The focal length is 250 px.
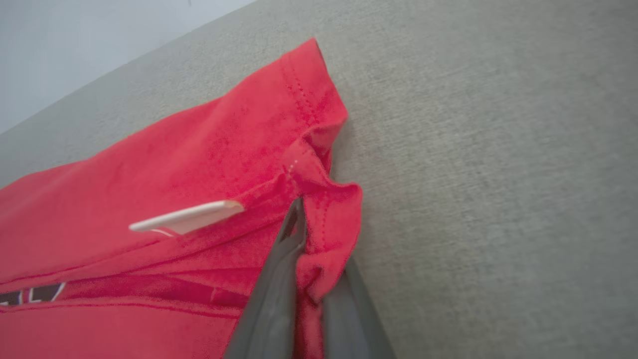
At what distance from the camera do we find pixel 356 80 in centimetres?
12.8

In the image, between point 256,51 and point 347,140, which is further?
point 256,51

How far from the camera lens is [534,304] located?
0.225ft

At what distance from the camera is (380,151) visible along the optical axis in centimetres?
10.4

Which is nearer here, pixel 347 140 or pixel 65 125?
pixel 347 140

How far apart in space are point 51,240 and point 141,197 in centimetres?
6.9

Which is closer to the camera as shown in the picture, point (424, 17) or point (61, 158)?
point (424, 17)

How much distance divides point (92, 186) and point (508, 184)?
210mm

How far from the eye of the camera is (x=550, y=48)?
105 mm

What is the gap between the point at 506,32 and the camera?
0.116 m

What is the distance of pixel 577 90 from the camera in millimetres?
92

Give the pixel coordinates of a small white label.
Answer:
(187, 218)

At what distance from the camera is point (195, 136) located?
5.23 inches

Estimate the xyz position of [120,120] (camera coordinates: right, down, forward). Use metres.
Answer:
(-0.161, -0.062, 0.189)

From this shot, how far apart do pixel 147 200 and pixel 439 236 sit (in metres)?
0.139

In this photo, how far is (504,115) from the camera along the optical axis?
96 millimetres

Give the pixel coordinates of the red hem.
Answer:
(319, 224)

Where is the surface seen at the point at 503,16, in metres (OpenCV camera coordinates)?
(0.097, -0.096, 0.123)

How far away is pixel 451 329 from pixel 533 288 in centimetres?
2.7
